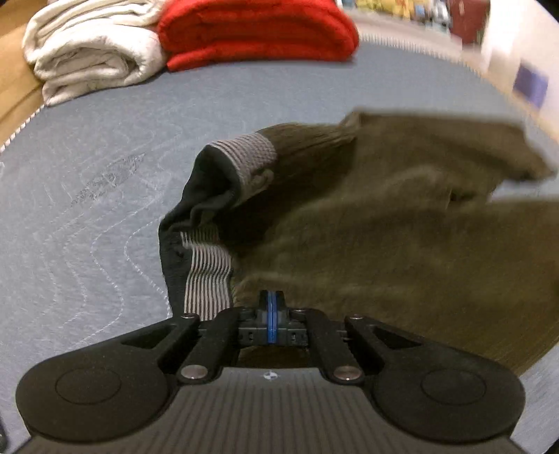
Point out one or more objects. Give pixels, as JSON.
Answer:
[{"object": "pants", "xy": [384, 244]}]

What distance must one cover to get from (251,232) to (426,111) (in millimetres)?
518

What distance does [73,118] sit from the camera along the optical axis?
50.8cm

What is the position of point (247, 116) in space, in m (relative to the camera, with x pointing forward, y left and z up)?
(0.429, 0.043, 0.209)

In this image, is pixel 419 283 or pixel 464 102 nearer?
pixel 419 283

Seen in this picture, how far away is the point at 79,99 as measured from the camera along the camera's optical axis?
0.60 meters

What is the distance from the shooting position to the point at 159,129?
417 millimetres

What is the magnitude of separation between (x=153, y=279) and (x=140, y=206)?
11.2 cm

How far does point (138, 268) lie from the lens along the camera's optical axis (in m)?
0.25

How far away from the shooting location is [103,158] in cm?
37.7

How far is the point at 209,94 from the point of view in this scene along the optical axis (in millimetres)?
500

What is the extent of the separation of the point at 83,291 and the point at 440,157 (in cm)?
50.9

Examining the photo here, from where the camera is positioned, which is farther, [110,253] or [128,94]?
[128,94]

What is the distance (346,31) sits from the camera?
21.04 inches

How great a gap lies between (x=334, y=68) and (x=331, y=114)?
0.31 metres

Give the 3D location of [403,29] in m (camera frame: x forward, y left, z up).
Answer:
(0.858, -0.649, 1.010)

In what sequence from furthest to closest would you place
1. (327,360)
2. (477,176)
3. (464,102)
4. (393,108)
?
(464,102), (393,108), (477,176), (327,360)

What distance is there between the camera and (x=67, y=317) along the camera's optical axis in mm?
212
